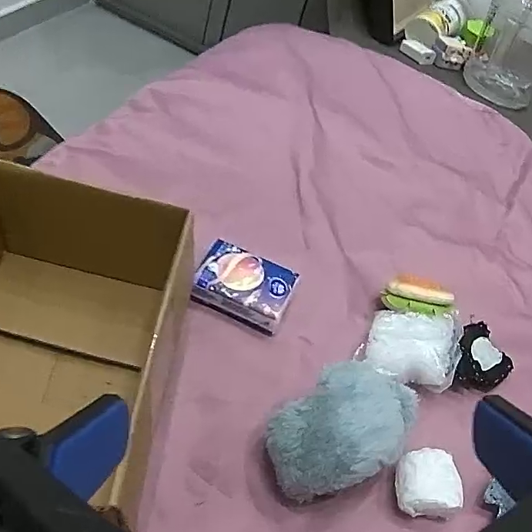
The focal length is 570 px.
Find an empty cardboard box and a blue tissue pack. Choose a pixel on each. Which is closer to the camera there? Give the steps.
Empty cardboard box: at (25, 306), depth ≈ 38.0 cm
Blue tissue pack: at (245, 292), depth ≈ 42.2 cm
Comparison: 38.0 < 42.2
Closer: empty cardboard box
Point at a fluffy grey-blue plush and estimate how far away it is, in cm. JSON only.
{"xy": [338, 429], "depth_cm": 31.6}
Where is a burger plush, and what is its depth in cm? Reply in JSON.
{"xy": [419, 292], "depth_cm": 45.2}
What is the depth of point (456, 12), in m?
0.916
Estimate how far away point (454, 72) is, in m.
0.849
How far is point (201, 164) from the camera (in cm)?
52.8
